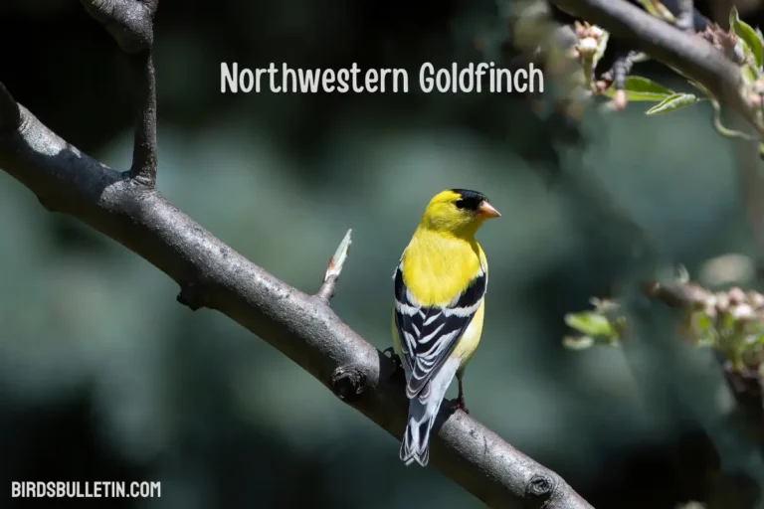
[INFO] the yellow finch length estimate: 11.8 centimeters.
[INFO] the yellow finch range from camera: 60.4 centimeters.
